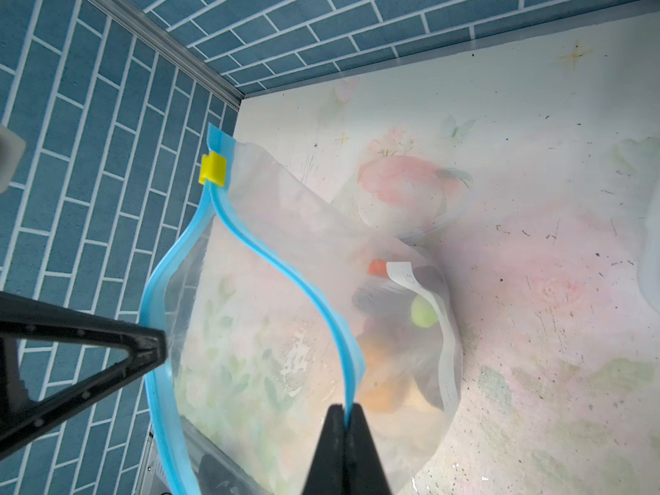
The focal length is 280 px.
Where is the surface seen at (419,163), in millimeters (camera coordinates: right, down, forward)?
(137, -119, 422)

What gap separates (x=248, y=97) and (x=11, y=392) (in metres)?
0.747

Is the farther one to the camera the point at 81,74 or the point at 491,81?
the point at 81,74

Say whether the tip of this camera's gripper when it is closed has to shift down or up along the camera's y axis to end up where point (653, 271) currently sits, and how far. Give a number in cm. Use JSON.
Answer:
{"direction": "up", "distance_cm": 3.9}

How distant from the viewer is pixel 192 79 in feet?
2.200

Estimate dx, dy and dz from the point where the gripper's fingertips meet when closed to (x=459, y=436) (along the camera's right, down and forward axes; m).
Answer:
(0.156, 0.162, 0.234)

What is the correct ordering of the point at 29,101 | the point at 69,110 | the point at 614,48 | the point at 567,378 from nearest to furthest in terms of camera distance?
the point at 567,378, the point at 614,48, the point at 29,101, the point at 69,110

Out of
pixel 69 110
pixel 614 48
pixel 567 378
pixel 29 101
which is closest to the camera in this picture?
pixel 567 378

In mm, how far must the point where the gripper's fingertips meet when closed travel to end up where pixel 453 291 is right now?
314

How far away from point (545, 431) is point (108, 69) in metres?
0.855

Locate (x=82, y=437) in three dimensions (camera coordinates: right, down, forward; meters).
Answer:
(-0.498, 0.358, 0.569)

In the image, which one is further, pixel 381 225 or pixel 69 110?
pixel 69 110

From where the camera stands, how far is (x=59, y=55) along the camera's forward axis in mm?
499

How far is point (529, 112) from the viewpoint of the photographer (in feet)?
1.158

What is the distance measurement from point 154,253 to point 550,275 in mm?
726

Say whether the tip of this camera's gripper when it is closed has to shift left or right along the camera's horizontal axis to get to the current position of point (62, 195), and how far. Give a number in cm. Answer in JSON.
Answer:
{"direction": "left", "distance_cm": 47.0}

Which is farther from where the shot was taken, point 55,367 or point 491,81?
point 55,367

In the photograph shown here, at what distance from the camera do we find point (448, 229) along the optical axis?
1.247 feet

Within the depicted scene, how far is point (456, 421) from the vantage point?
331 millimetres

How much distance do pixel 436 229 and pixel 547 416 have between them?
0.775ft

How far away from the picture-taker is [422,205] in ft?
1.338

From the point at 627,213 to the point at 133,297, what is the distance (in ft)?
2.693

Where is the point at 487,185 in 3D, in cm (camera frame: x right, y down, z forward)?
(21.0, -7.7, 36.4)

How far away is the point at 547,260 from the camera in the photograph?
31.2cm

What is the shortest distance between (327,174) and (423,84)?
0.670ft

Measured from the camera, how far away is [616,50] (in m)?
0.317

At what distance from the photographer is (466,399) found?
33.0 cm
